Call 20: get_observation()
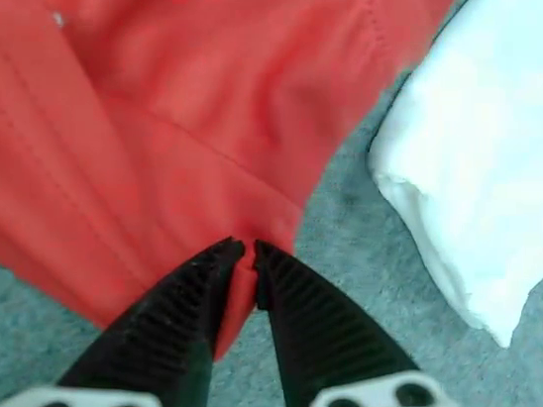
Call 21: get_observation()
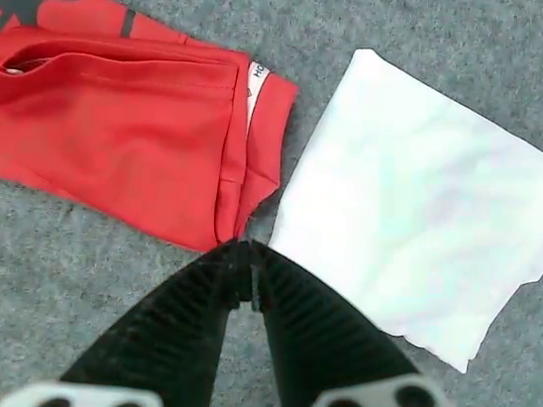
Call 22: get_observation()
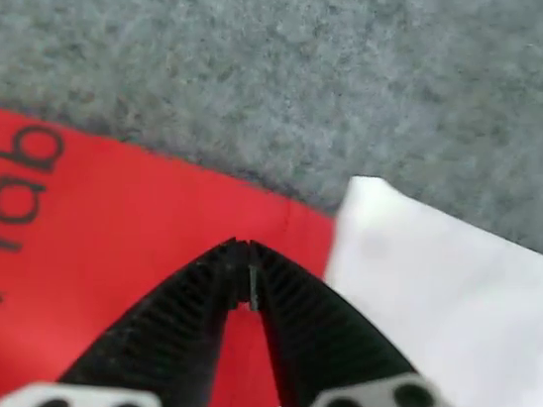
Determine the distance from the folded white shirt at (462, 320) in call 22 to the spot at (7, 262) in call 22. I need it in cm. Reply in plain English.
The distance from the folded white shirt at (462, 320) in call 22 to the spot at (7, 262) in call 22 is 15.1 cm.
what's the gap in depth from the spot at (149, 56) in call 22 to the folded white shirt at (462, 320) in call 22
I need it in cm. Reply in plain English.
Compared with the spot at (149, 56) in call 22, the folded white shirt at (462, 320) in call 22 is farther from the lens by 2.5 cm.
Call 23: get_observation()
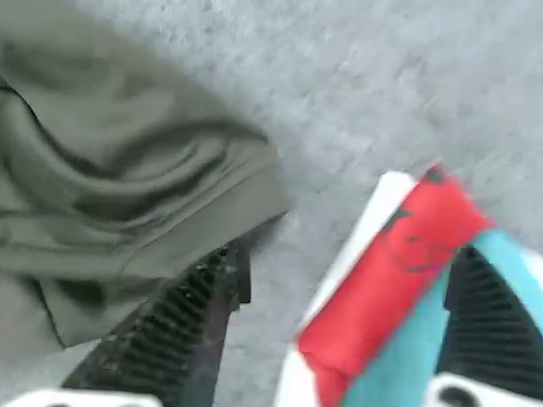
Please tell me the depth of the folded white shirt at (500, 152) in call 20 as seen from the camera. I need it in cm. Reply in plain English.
The z-distance from the camera to the folded white shirt at (500, 152) in call 20 is 22.3 cm.
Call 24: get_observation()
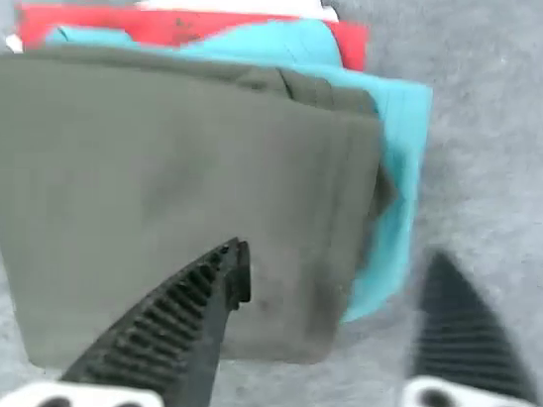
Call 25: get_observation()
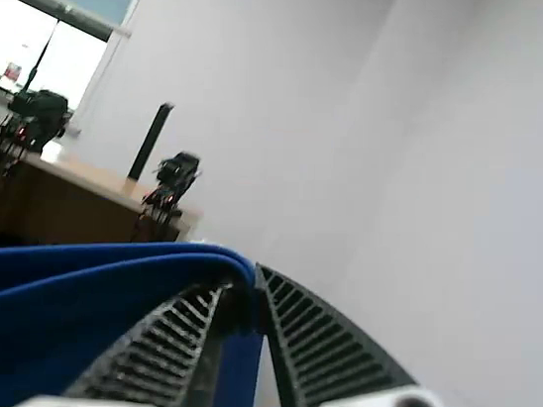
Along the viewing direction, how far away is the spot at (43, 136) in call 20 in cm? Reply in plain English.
The estimated depth of the spot at (43, 136) in call 20 from the camera is 12.3 cm.
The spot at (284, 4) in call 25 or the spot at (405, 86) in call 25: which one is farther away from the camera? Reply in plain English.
Between the spot at (284, 4) in call 25 and the spot at (405, 86) in call 25, the greater distance from the camera belongs to the spot at (284, 4) in call 25.
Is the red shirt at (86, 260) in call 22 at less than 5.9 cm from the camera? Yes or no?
No.
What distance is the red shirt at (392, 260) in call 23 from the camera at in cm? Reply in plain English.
The estimated depth of the red shirt at (392, 260) in call 23 from the camera is 19.9 cm.
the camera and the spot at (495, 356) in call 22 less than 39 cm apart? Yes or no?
Yes.
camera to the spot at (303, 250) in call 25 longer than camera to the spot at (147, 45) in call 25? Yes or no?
No.
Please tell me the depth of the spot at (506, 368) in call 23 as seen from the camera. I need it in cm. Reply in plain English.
The distance between the lens and the spot at (506, 368) in call 23 is 8.3 cm.
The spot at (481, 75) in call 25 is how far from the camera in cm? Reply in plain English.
The distance between the lens and the spot at (481, 75) in call 25 is 144.7 cm.
